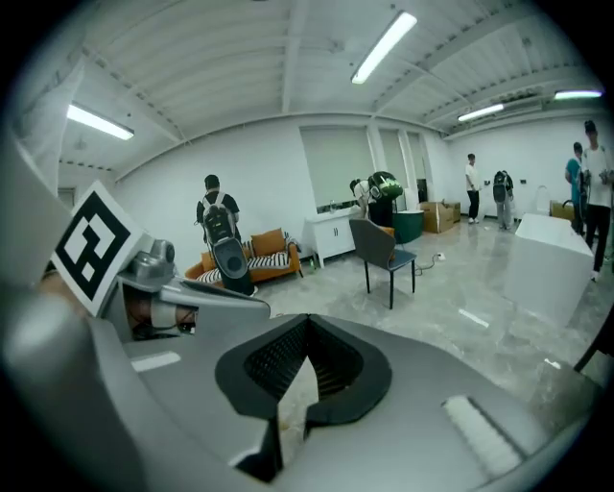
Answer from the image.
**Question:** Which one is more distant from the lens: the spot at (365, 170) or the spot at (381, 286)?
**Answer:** The spot at (365, 170).

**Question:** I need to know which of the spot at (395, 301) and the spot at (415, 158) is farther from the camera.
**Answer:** The spot at (415, 158).

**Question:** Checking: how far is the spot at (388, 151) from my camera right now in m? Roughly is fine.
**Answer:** 2.7 m.

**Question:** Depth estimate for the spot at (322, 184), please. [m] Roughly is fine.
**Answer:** 2.6 m.

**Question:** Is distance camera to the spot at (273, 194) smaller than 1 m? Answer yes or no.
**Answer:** No.

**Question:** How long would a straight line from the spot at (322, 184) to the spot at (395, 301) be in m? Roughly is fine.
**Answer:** 2.2 m.

